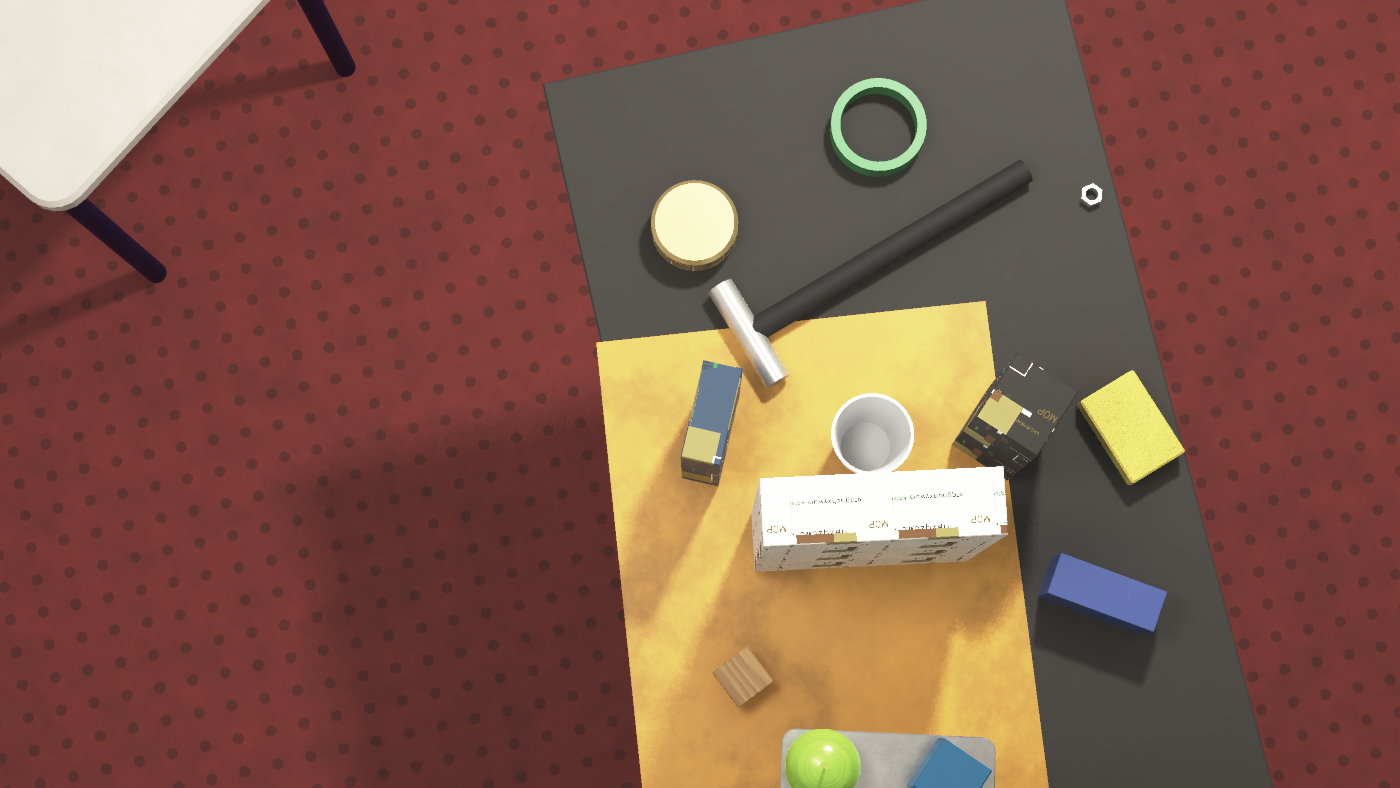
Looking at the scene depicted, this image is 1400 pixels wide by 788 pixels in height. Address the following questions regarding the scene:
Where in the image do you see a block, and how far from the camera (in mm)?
(1102, 594), 2083 mm

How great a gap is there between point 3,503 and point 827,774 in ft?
4.939

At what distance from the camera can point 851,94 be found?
2190 mm

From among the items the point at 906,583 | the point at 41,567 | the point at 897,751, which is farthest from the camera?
the point at 41,567

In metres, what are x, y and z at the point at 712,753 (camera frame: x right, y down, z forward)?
(0.012, 0.342, 2.117)

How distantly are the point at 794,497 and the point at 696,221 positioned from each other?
0.404 m

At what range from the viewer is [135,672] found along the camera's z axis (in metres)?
2.921

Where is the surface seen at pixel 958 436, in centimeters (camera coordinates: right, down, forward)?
(24.5, 4.0, 210.5)

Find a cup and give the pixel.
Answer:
(872, 434)

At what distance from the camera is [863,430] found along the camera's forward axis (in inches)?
85.02

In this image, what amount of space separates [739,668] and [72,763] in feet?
3.948

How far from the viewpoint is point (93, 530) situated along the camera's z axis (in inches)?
116.09

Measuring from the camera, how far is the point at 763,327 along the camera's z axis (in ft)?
7.065

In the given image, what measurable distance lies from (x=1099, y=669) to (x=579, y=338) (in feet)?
3.517

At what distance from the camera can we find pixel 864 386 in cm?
217.0

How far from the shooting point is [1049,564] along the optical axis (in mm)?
2143

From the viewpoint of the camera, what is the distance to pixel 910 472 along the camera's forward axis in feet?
6.102

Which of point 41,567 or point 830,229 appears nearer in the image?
point 830,229

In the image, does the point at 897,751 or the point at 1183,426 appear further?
the point at 1183,426
